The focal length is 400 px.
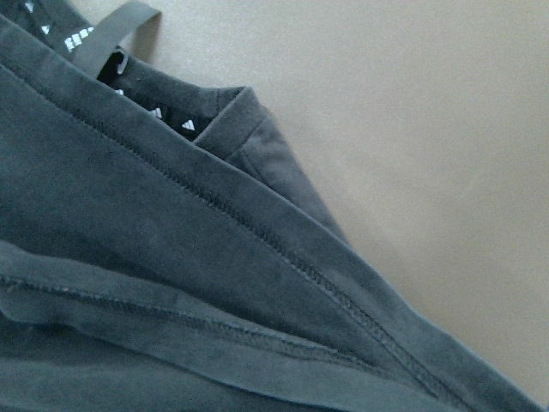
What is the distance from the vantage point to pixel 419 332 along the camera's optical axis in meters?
0.153

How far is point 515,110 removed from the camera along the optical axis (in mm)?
167

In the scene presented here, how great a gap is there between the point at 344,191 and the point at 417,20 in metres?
0.084

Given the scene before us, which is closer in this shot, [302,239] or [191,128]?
[302,239]

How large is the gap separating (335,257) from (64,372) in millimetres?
123

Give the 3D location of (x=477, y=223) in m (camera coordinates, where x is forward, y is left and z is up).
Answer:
(0.166, -0.084, -0.008)

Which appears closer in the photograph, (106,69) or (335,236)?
(335,236)

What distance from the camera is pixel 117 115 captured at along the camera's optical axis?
0.178 m

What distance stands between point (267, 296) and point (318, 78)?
3.95 inches

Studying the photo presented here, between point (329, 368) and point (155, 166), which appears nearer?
point (329, 368)

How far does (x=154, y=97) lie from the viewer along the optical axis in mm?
187

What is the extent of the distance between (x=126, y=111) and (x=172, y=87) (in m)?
0.024

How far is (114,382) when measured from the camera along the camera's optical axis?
6.23 inches

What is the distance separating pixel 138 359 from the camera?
0.539ft

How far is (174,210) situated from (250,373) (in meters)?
0.074

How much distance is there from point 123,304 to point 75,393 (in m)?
0.039

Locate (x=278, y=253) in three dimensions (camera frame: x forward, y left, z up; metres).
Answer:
(0.163, -0.001, -0.020)

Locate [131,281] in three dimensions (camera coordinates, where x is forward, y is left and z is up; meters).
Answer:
(0.172, 0.062, -0.033)

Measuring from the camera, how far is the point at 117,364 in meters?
0.163

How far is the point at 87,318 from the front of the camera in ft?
0.560

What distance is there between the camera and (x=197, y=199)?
171 mm
